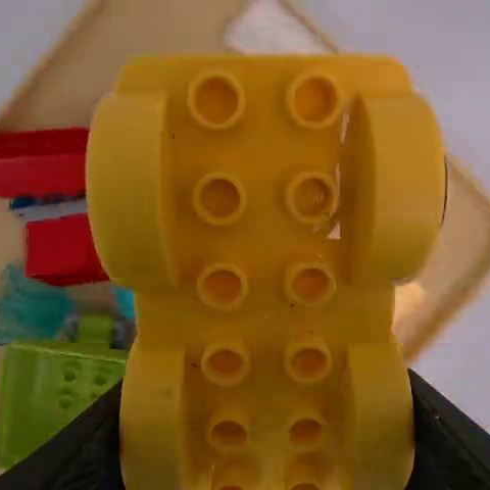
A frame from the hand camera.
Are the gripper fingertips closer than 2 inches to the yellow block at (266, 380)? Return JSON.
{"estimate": true}
